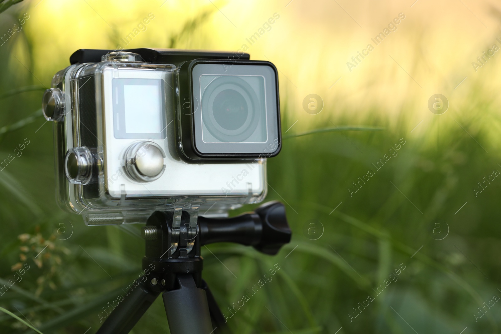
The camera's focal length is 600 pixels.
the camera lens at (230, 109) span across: 23 millimeters
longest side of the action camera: 76 millimeters
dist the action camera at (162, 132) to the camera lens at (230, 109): 25 millimeters
